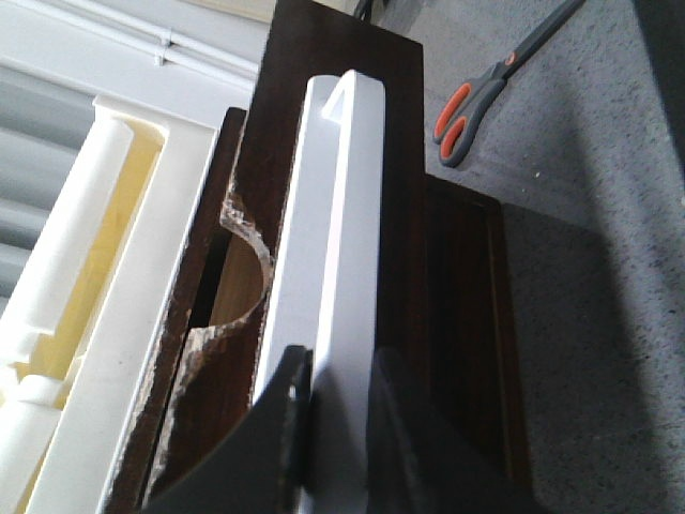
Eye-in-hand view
- How far does the camera sit from the surface at (215, 489)?
A. 4.4 inches
B. 2.6 inches
- B
- what's the real distance the surface at (440, 185) to the surface at (307, 453)
A. 21.4 inches
B. 11.8 inches
C. 6.5 inches
- B
- Give me the direct distance from the surface at (430, 45) to the surface at (614, 350).
A. 3.1 inches
B. 10.3 inches
C. 19.0 inches
D. 5.6 inches
- C
- What distance is there between the surface at (478, 229) and the surface at (215, 489)?
A. 12.8 inches
B. 51.9 inches
C. 25.8 inches
D. 6.4 inches
- A
